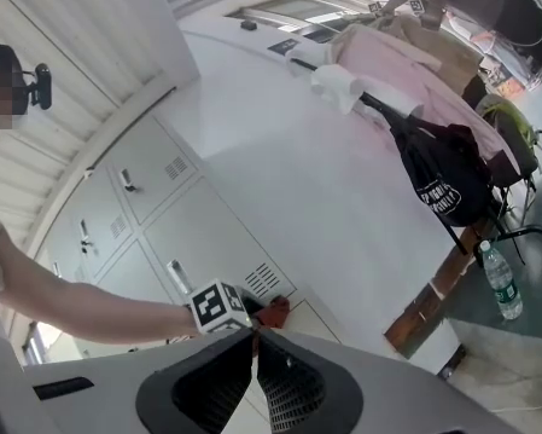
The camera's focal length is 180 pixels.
lens-to-spot at (97, 195) distance (inches) ... 22
d(the spot at (286, 259), the spot at (129, 307)) (inches) ... 13
the spot at (322, 154) z distance from camera (inches) ... 40
the spot at (420, 239) distance from the spot at (97, 195) (inches) ... 60
the spot at (406, 278) / the spot at (204, 151) distance (inches) ... 54
